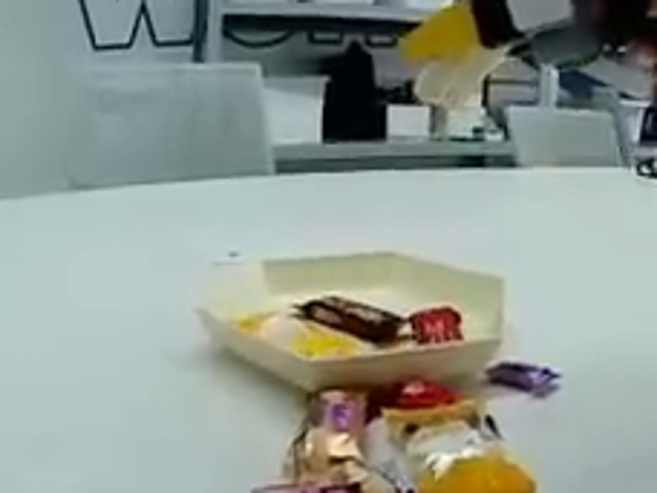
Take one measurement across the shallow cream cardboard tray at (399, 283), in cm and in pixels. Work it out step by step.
Actual span ≈ 20.3 cm
Opposite edges: (209, 329), (503, 313)
Span in the image = √((503 − 209)² + (329 − 313)²) = 294 px
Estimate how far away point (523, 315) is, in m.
0.48
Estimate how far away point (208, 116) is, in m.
1.27
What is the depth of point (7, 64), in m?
2.07
